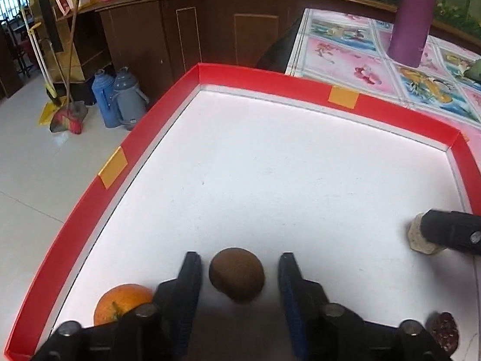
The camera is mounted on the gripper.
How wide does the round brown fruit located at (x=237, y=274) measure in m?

0.026

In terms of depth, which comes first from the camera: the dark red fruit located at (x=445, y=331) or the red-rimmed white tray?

dark red fruit

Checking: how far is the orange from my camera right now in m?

0.088

